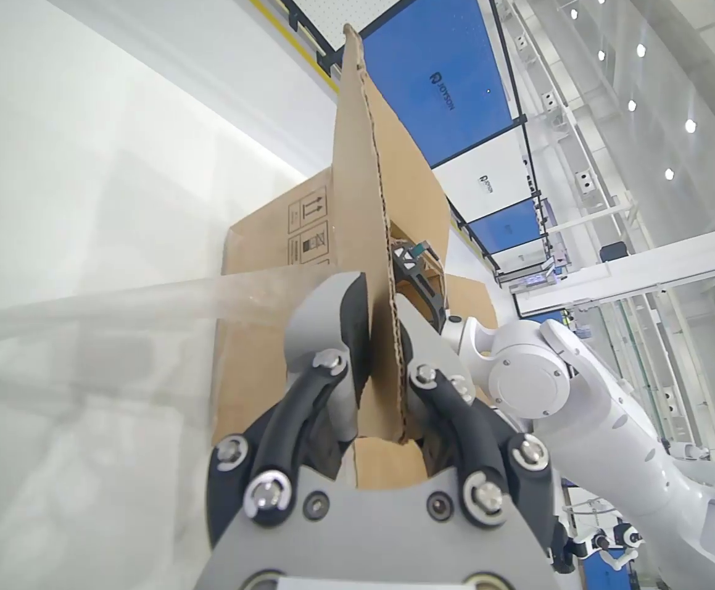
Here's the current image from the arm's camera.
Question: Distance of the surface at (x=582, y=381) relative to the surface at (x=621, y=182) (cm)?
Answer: approx. 738.3 cm

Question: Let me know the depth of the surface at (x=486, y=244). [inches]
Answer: approx. 173.4 in

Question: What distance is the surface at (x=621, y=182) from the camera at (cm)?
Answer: approx. 522.3 cm

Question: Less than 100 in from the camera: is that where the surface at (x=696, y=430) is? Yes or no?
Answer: no

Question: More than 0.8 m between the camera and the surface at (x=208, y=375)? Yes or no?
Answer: no

